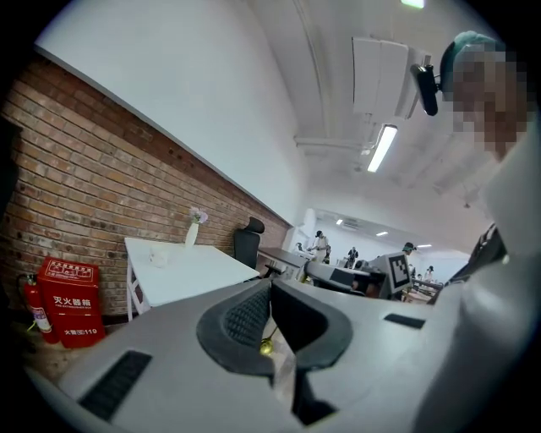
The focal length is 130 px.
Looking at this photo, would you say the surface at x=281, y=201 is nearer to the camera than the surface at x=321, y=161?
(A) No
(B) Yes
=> B
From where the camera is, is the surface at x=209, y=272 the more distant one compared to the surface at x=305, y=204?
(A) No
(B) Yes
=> A
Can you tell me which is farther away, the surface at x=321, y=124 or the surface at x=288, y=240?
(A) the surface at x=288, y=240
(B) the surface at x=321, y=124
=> A
